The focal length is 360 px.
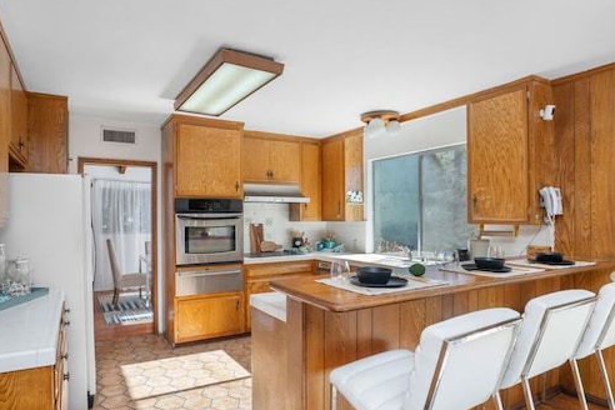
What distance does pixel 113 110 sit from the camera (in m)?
3.44

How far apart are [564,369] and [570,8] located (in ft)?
8.22

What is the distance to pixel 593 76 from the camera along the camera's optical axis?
9.33 feet

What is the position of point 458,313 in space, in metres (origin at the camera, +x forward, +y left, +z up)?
(2.20, -0.87, -0.64)

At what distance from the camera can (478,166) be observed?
3147 millimetres

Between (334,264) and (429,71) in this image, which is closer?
(334,264)

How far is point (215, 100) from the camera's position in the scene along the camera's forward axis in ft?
9.80

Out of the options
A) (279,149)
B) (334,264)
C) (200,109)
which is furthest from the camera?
(279,149)

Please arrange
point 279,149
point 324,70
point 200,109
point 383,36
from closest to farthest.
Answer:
point 383,36 → point 324,70 → point 200,109 → point 279,149

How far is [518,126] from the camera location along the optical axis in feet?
9.60

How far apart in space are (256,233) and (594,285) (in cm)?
323

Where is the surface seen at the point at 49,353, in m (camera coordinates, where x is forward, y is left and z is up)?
(1.15, 0.88, -0.51)

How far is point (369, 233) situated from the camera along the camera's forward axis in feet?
15.6

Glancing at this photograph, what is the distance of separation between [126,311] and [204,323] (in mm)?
2014

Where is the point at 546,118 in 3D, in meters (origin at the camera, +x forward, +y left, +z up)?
(2.91, -1.76, 0.64)

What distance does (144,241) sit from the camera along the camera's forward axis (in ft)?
22.1

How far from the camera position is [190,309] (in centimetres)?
367

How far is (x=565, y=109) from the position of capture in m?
2.98

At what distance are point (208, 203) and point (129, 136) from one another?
1.18 meters

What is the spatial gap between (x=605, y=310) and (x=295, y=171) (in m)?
3.37

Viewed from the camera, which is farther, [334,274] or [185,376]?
[185,376]

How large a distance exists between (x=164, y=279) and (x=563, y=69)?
4049 mm

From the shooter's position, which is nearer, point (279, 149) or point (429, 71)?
point (429, 71)
